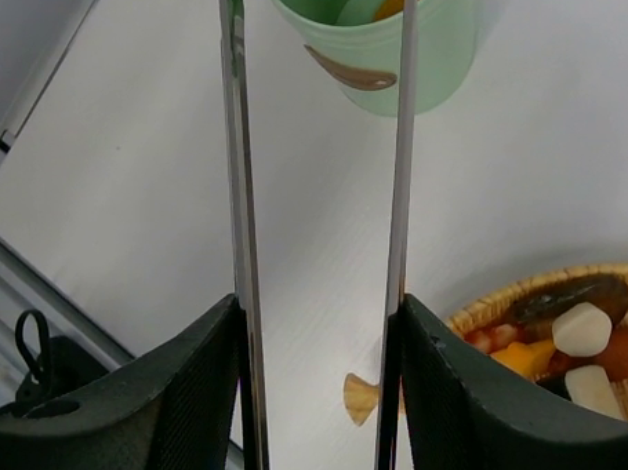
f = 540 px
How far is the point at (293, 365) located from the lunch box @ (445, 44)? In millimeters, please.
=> Somewhere around 243 millimeters.
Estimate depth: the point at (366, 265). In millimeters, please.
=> Somewhere near 387 millimeters.
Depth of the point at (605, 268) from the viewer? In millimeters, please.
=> Roughly 317 millimeters.
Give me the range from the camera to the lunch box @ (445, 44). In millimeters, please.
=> About 289 millimeters from the camera.
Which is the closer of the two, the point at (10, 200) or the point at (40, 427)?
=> Pretty sure it's the point at (40, 427).
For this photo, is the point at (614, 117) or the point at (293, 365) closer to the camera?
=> The nearer one is the point at (614, 117).
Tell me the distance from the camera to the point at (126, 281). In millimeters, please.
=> 441 millimeters from the camera.
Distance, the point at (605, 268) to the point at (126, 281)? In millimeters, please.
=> Close to 349 millimeters.
